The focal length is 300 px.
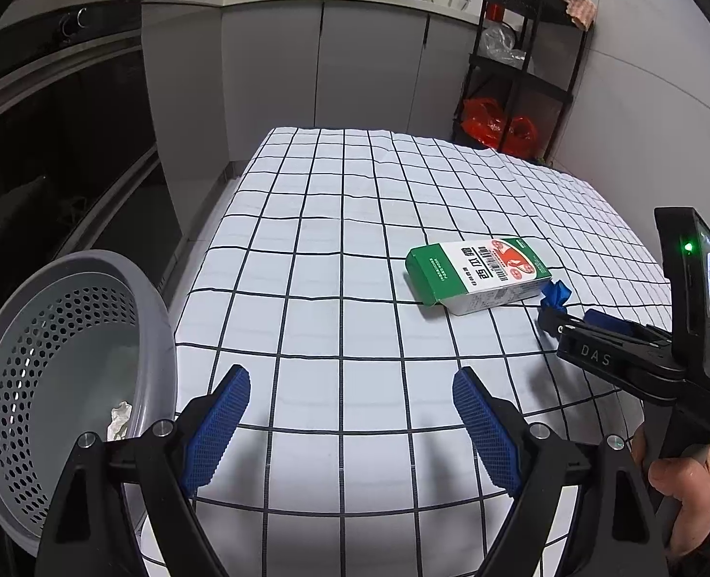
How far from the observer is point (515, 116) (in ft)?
2.120

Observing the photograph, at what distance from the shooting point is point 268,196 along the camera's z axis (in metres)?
0.290

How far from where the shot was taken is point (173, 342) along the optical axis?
0.164 m

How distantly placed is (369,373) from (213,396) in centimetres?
10.7

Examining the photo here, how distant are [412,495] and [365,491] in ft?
0.084

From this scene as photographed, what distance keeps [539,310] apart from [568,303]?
0.043 meters

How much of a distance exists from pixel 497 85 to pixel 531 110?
0.199 meters

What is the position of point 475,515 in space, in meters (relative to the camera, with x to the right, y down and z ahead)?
(0.067, 0.125, 0.118)

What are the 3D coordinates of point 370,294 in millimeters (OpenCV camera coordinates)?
(11, 4, 216)

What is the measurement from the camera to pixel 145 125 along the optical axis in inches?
17.76

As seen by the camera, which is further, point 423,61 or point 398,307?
point 423,61

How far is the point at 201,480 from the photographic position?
0.062 meters

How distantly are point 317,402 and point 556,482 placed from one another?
0.133 m

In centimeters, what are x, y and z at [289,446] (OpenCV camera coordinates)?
(-3.5, 8.4, 14.0)

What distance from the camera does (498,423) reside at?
76mm

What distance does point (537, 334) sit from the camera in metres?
0.206

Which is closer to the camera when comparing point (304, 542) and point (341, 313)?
point (304, 542)

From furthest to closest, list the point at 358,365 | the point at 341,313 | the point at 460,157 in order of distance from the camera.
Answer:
the point at 460,157 > the point at 341,313 > the point at 358,365

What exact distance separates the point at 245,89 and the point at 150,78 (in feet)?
1.673

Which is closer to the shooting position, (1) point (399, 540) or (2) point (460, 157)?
(1) point (399, 540)

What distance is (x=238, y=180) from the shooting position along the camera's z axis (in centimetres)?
110.6

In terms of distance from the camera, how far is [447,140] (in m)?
1.027

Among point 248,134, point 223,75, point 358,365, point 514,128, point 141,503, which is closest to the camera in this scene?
point 141,503
